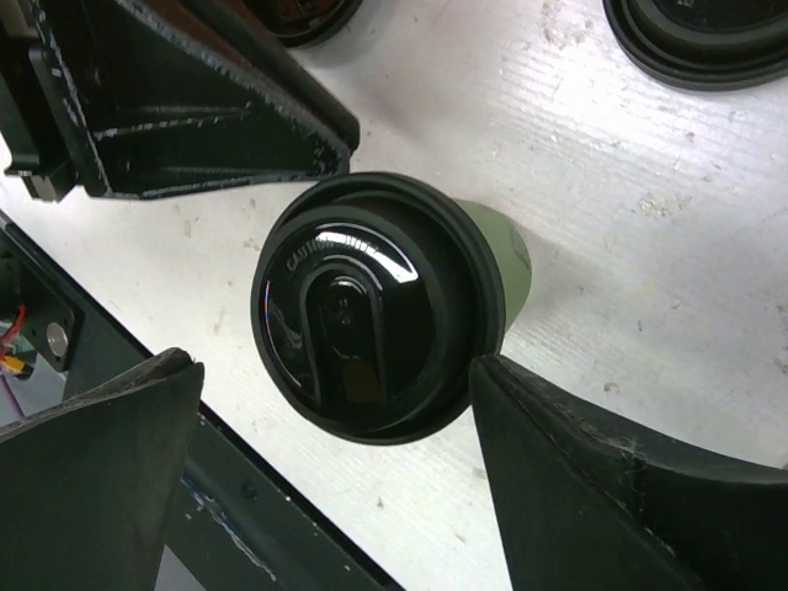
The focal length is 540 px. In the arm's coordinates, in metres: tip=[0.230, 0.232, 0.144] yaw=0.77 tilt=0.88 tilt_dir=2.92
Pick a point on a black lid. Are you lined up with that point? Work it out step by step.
Black lid: pixel (704, 43)
Going straight down, the gripper lands at: (350, 352)
Error right in the picture ~ 0.080 m
Error up in the picture ~ 0.097 m
Picture right, in the arm's axes = (cos(yaw), sin(yaw)) = (cos(0.77), sin(0.77)) = (0.718, 0.696)
Picture up, in the arm's axes = (-sin(yaw), cos(yaw)) = (-0.696, 0.718)
Move = error right * picture right + error up * picture up = 0.080 * (0.718, 0.696) + 0.097 * (-0.696, 0.718) = (-0.010, 0.125) m
Goal = tip + move = (0.230, 0.232) + (-0.010, 0.125) = (0.220, 0.357) m
Distance to move = sqrt((-0.010)**2 + 0.125**2) = 0.125 m
Lined up (within 0.02 m)? 0.125 >= 0.02, so no
